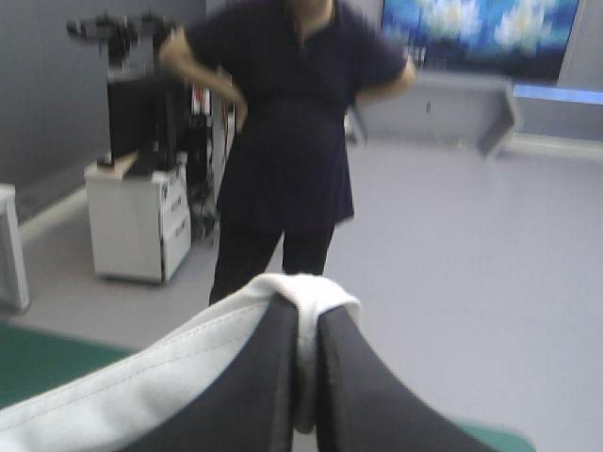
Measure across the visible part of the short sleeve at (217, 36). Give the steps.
Actual span ≈ 13.5 cm
Edge pixels: (185, 34), (241, 38)
Span in pixels = √((241 - 185)² + (38 - 34)²) = 56 px
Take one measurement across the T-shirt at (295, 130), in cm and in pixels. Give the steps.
Actual span ≈ 48.6 cm
Edge pixels: (295, 31), (295, 230)
Span in pixels = 230 - 31 = 199 px
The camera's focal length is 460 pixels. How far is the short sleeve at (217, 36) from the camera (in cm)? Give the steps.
Depth = focal length × actual span / span in pixels = 460 × 13.5 / 56 = 110.9 cm
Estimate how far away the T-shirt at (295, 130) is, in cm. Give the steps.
Depth = focal length × actual span / span in pixels = 460 × 48.6 / 199 = 112.3 cm
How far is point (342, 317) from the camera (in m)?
0.103
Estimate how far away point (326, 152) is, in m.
1.155
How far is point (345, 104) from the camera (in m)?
1.156
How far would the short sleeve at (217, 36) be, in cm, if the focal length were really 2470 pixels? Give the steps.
Depth = focal length × actual span / span in pixels = 2470 × 13.5 / 56 = 595.4 cm
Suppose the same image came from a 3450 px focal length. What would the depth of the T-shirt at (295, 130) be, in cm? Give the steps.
Depth = focal length × actual span / span in pixels = 3450 × 48.6 / 199 = 842.6 cm
